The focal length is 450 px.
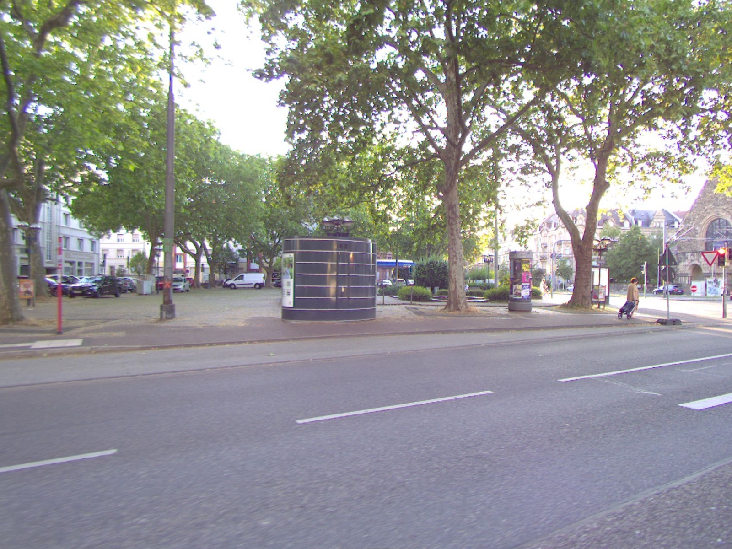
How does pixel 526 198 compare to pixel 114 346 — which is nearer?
pixel 114 346

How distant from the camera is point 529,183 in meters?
31.6

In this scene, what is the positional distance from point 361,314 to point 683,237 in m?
84.5

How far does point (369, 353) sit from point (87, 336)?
6.81m

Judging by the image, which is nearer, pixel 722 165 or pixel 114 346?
pixel 114 346

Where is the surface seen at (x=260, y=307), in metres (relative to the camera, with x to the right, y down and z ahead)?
(-4.49, 1.36, 19.33)

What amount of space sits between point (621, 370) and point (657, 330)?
8092 mm

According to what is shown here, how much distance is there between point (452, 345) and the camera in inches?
432

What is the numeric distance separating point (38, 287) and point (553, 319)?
2782cm

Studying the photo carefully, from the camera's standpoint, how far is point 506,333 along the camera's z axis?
13093 millimetres

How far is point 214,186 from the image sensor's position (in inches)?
1562

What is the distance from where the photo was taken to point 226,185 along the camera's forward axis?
43.8m

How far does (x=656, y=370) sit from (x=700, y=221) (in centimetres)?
8565

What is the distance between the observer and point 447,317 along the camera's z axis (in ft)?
53.1

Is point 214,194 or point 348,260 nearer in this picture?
point 348,260

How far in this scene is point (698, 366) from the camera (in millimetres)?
7670

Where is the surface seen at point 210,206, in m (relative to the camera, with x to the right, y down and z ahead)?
(-14.04, -5.91, 41.48)

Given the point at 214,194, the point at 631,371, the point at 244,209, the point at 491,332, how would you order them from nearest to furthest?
the point at 631,371, the point at 491,332, the point at 214,194, the point at 244,209

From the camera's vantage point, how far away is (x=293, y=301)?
1479cm

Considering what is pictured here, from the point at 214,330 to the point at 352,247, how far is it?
16.7ft

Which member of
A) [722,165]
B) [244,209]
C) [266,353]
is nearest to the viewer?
[266,353]

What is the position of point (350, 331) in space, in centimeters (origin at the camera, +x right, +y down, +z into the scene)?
(-46, 161, 1340)

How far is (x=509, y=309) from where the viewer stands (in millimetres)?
20102
